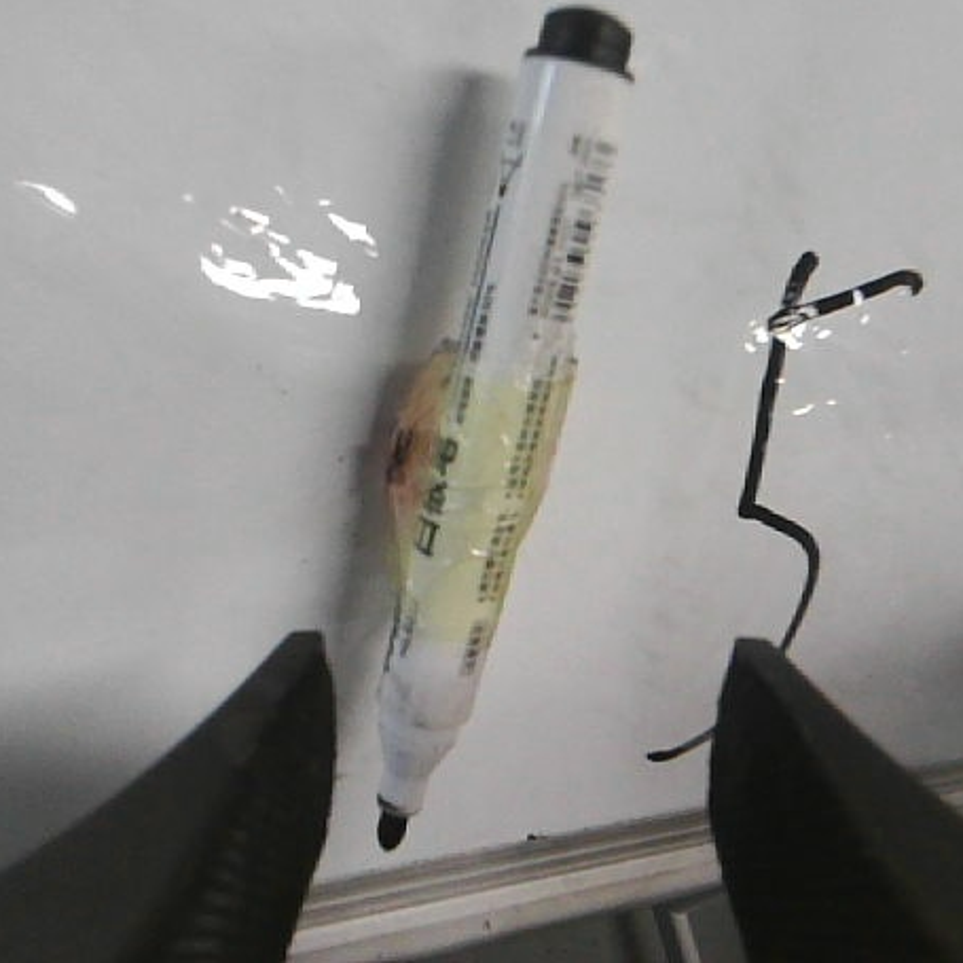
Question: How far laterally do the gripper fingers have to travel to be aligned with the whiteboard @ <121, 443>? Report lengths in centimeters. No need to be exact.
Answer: That's 6 cm left.

